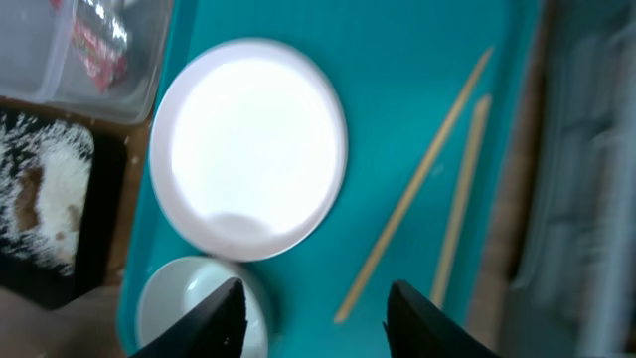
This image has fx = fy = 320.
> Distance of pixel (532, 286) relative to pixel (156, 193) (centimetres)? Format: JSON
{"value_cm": 30.2}
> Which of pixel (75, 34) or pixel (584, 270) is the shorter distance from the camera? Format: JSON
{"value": "pixel (584, 270)"}
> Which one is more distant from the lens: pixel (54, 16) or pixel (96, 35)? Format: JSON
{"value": "pixel (54, 16)"}
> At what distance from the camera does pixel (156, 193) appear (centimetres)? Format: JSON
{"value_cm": 29.6}
